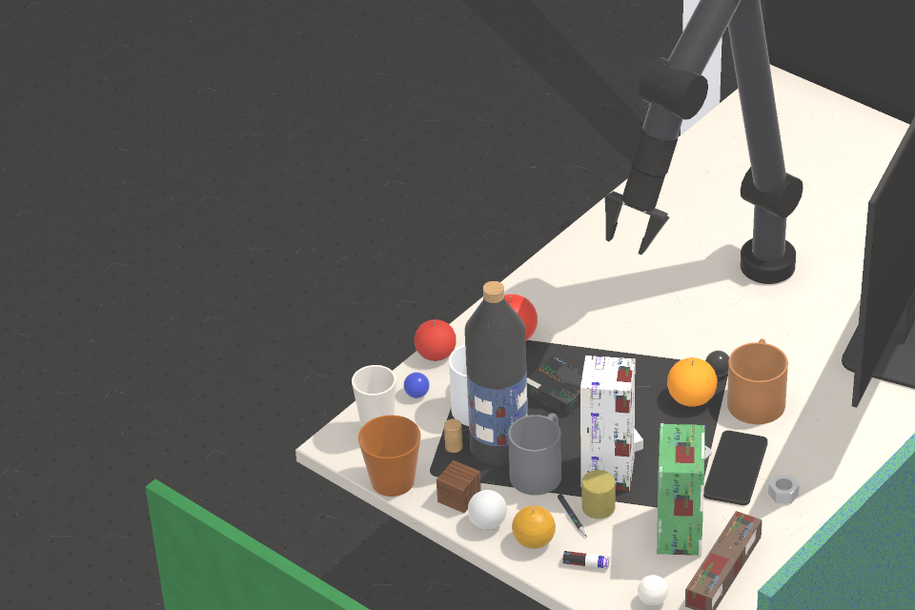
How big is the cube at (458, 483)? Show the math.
Actual size ≈ 6.3 cm
Opposite edges: (449, 506), (466, 466)
Size in pixels = √((466 - 449)² + (506 - 466)²) = 43 px
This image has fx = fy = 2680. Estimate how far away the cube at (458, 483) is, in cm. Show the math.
Depth = focal length × actual size / size in pixels = 2680 × 6.3 / 43 = 392.7 cm
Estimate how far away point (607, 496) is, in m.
3.871
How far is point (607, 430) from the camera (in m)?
3.865
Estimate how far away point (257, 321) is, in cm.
536.1
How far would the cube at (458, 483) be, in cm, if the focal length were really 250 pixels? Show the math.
Depth = focal length × actual size / size in pixels = 250 × 6.3 / 43 = 36.6 cm
